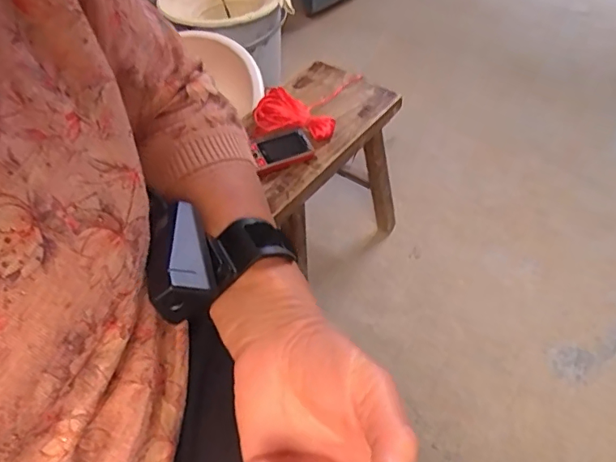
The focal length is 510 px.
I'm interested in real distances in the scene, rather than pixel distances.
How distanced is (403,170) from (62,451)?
3.736ft

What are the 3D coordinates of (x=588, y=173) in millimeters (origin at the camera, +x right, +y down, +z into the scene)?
(678, -140, 1238)

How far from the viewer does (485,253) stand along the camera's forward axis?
111.3 centimetres

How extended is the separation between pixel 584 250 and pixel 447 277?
337mm

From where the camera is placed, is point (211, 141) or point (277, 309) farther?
point (211, 141)

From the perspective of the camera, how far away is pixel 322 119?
2.612 feet

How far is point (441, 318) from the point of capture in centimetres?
102.0

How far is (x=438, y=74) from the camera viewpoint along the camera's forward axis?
196.1 cm

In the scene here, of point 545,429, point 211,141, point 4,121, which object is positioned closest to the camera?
point 4,121

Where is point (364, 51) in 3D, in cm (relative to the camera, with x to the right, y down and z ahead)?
(20.3, -64.8, 184.4)

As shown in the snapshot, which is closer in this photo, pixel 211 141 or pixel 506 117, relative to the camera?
pixel 211 141

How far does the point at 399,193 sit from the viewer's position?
121.3cm

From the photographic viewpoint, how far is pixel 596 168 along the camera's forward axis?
1.246 meters

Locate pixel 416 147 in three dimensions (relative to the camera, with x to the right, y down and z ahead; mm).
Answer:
(291, -225, 1373)

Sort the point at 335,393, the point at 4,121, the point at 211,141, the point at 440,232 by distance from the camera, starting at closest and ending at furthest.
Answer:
the point at 4,121 → the point at 335,393 → the point at 211,141 → the point at 440,232

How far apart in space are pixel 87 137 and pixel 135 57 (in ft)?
0.299

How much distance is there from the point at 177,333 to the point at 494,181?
1099 millimetres

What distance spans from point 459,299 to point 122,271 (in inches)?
34.47

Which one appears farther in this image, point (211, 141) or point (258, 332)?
point (211, 141)

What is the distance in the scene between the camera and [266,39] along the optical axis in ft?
4.253

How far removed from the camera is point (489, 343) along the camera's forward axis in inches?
37.91

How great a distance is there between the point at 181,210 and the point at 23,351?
0.121 metres

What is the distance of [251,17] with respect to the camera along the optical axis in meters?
1.282
